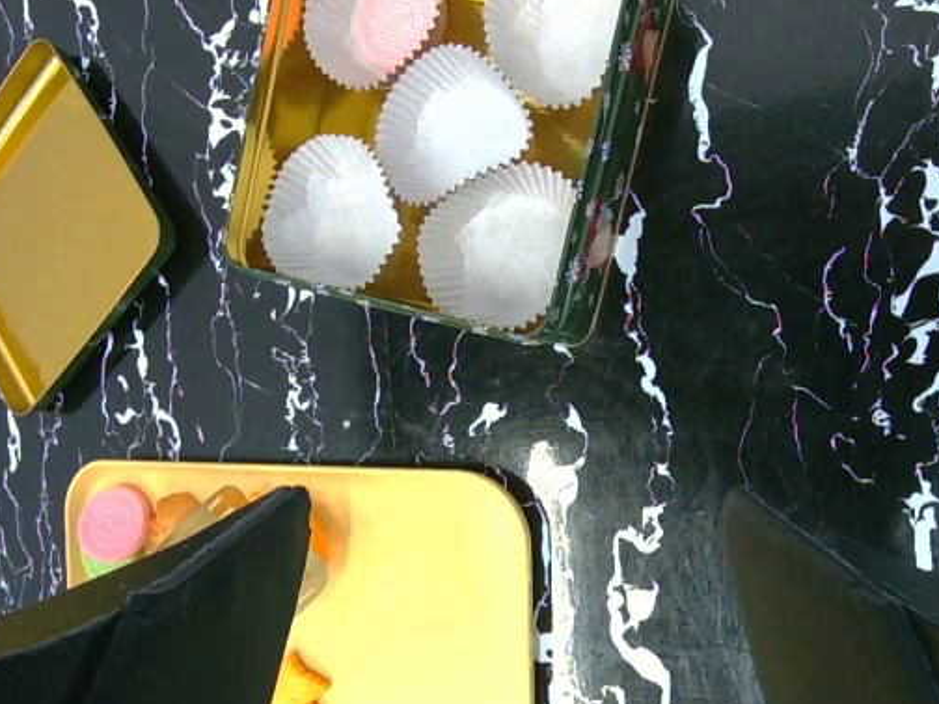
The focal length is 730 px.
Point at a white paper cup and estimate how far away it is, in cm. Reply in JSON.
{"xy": [453, 121], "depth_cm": 31.4}
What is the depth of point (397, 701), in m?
0.368
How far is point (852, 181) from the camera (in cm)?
28.4
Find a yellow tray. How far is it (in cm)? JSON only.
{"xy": [416, 630], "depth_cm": 36.3}
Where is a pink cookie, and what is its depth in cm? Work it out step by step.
Location: (114, 522)
Edge pixels: (97, 560), (132, 488)
Size in the image = sqrt((132 - 97)^2 + (560 - 488)^2) = 80 px
Actual size ≈ 4.6 cm
Distance from the camera = focal length * actual size / size in the image = 730 * 4.6 / 80 = 42.0 cm
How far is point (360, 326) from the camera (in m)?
0.374
